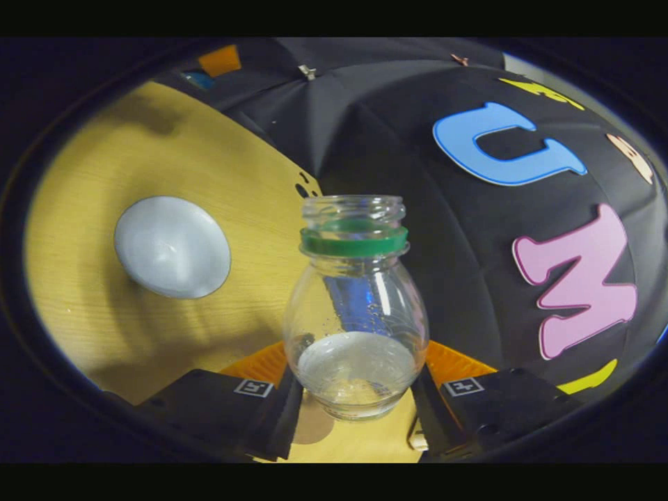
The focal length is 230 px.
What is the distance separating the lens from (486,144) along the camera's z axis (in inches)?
12.95

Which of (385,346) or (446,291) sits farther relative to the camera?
(446,291)

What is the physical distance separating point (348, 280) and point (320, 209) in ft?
0.104

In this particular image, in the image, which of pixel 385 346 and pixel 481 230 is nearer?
pixel 385 346

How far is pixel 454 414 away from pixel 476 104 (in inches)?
23.38

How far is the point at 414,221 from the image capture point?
0.434 metres

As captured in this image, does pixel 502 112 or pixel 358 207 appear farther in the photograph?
pixel 502 112

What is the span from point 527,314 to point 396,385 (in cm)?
40.4

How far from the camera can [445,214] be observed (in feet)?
1.302

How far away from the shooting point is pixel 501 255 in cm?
33.1

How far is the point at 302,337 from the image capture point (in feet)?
0.284

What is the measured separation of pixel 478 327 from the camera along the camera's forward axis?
0.346 metres

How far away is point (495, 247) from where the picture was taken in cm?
33.8

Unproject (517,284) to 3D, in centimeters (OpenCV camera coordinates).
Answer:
(34.3, 7.2, 30.7)

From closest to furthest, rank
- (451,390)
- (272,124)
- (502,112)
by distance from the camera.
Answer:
(451,390)
(502,112)
(272,124)

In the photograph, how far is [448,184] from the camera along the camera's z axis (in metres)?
0.389

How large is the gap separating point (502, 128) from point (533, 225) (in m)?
0.248

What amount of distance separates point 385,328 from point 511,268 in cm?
39.1

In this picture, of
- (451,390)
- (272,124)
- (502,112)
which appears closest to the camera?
(451,390)

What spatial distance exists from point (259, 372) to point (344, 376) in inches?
1.71

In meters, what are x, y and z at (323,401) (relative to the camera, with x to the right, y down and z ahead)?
(-0.007, 0.085, 0.087)

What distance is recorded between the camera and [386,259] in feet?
0.265

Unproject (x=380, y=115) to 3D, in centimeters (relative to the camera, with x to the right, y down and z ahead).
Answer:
(10.9, -39.3, 46.1)
